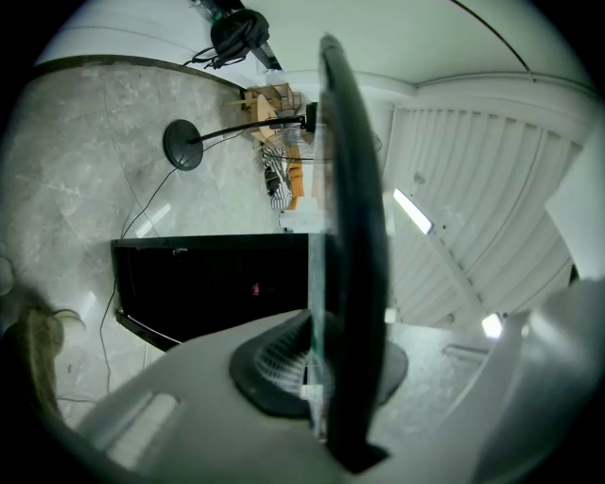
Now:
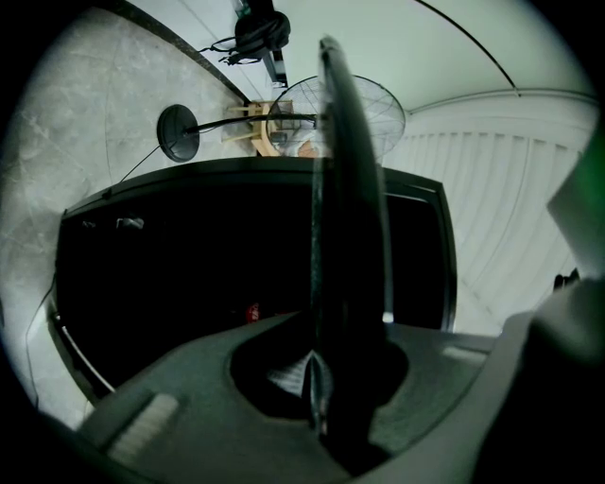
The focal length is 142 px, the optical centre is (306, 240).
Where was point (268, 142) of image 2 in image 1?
[268, 130]
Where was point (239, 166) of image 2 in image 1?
[235, 241]
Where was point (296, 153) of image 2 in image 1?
[298, 136]
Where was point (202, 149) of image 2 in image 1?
[207, 151]
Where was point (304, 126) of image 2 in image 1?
[304, 104]
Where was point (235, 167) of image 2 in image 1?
[234, 242]
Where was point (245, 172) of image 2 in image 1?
[237, 244]
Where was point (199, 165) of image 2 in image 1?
[219, 239]
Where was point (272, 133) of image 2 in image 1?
[271, 121]
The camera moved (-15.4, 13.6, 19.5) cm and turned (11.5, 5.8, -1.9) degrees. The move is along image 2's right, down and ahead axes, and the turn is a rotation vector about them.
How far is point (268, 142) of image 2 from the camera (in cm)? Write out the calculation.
In image 1: (268, 130)
Lens distortion: too large to triangulate
Estimated depth: about 156.1 cm
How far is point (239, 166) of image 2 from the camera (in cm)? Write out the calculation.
In image 1: (235, 241)
Lens distortion: too large to triangulate
Estimated depth: about 12.3 cm
